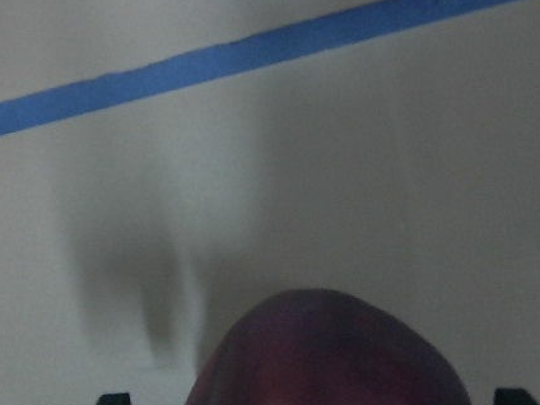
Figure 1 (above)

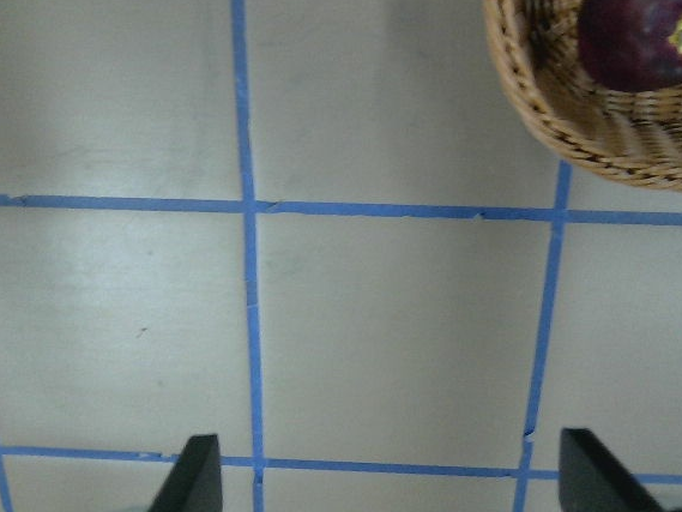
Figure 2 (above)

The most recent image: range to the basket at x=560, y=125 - 12.8 inches
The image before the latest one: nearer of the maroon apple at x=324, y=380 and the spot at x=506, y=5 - the maroon apple at x=324, y=380
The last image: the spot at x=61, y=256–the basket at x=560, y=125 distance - 15.2 inches
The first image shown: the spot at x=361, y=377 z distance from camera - 5.7 inches
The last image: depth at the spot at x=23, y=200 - 17.3 inches
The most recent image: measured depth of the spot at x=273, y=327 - 18.3 inches
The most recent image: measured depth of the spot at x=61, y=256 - 17.8 inches
